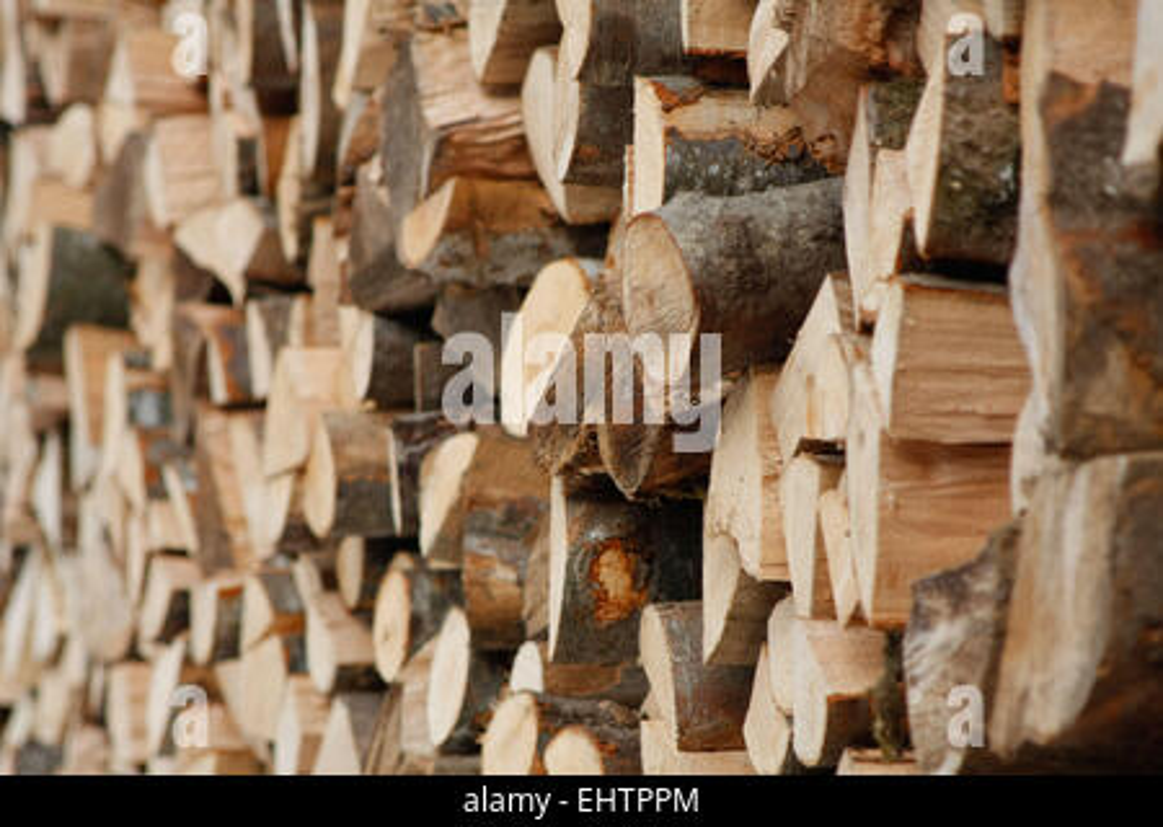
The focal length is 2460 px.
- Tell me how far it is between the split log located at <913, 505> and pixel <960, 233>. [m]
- Roughly 0.16 m.
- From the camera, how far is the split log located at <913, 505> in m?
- Roughly 1.34 m.
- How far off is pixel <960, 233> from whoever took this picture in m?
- Roughly 1.29 m.
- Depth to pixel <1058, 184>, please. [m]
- Roughly 1.19 m.
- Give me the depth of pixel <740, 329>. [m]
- Roughly 1.47 m.
